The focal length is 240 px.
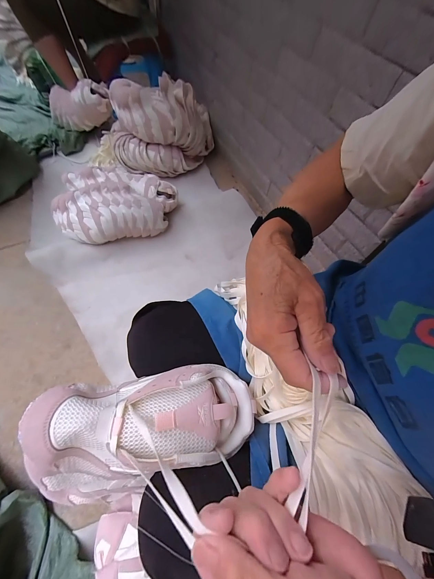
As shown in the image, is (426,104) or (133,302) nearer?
(426,104)

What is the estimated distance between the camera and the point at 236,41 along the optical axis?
80.6 centimetres

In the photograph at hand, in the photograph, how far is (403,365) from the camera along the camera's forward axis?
0.227 meters

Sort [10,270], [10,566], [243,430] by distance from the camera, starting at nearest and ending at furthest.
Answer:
[243,430]
[10,566]
[10,270]

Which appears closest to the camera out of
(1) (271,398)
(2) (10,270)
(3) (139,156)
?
(1) (271,398)

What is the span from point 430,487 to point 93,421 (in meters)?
0.334

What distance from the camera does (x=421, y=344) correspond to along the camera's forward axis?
0.698 ft

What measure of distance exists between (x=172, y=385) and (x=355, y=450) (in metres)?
0.210

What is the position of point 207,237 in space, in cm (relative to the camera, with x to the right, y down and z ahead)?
(-4.5, -20.5, 97.0)

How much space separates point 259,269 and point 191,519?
0.583ft

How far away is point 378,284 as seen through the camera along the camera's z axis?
0.256 metres

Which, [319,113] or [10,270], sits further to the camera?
[10,270]

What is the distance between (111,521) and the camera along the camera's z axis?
1.279 feet

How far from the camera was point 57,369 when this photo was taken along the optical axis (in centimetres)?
69.0

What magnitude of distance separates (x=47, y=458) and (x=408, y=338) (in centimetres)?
35.1

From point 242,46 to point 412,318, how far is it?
100.3 centimetres

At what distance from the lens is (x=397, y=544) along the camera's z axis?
0.223 metres

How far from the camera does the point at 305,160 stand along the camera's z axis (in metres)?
0.757

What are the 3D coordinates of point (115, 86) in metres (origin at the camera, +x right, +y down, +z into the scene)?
(-0.407, -0.798, 0.964)

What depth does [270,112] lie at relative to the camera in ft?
2.700

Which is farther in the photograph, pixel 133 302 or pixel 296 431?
pixel 133 302

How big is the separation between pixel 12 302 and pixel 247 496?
959mm

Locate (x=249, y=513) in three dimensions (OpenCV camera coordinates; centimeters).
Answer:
(1.9, 14.0, 14.5)
